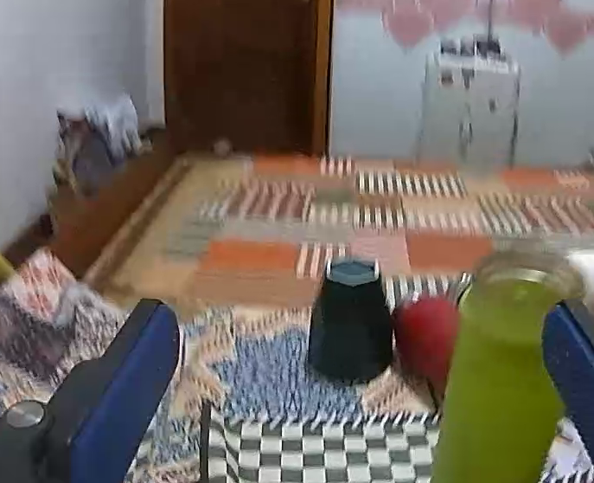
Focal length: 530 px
Query: As seen in the photo, which lies farther from the camera: the spot at pixel x=298, y=378 or the spot at pixel x=285, y=47? Reply in plain English.
Result: When the spot at pixel x=298, y=378 and the spot at pixel x=285, y=47 are compared by camera distance, the farther is the spot at pixel x=285, y=47.
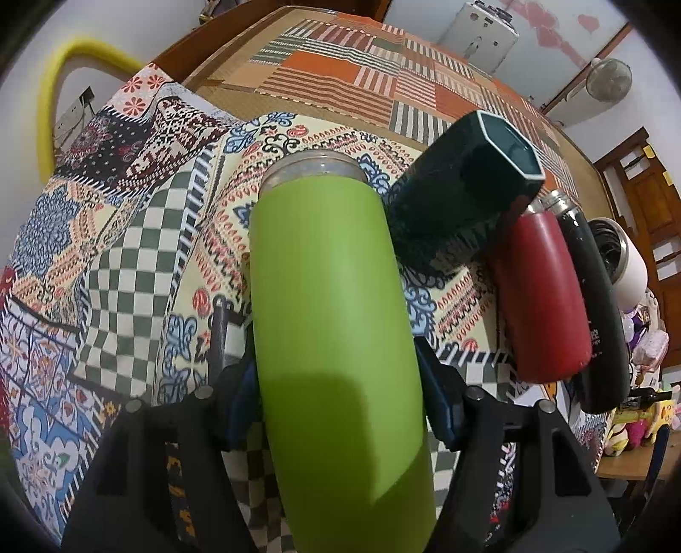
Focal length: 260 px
Query: As seen in the photo, which lies farther from the camera: the spot at pixel x=251, y=123 or the lime green cup near x=332, y=306? Reply in plain English.
Result: When the spot at pixel x=251, y=123 and the lime green cup near x=332, y=306 are compared by camera distance, the farther is the spot at pixel x=251, y=123.
